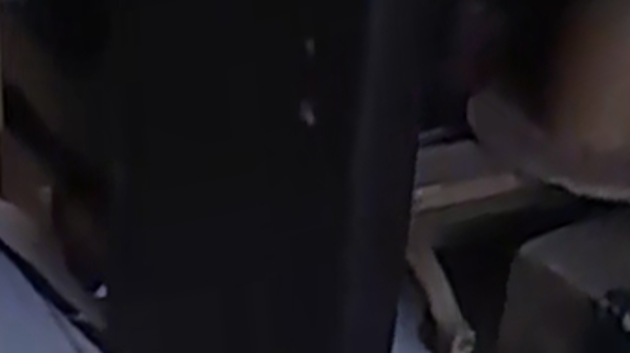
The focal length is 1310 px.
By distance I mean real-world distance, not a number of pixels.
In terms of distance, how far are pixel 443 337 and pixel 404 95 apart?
0.239 metres

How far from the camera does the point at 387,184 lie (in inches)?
56.71

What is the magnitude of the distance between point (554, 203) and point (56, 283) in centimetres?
63.8

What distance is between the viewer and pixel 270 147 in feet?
4.942

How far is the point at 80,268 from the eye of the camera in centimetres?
165.9

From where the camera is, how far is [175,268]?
1.628 meters

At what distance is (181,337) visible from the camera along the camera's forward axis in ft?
5.550

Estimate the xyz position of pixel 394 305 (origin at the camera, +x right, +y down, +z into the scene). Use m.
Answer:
(0.091, 0.149, 1.541)

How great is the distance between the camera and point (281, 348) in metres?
1.683

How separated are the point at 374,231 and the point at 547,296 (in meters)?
0.214

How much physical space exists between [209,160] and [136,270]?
196 millimetres

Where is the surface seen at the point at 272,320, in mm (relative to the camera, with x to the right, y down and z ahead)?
(-55, 181, 1664)

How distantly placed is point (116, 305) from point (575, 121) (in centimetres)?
60.6

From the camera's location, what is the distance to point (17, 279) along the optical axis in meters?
1.691

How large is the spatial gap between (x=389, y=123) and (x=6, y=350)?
0.632 m

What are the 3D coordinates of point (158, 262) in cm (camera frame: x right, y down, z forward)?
(-19.4, 10.7, 162.3)

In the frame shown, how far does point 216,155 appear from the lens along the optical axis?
5.026ft

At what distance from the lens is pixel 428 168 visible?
1.508 metres
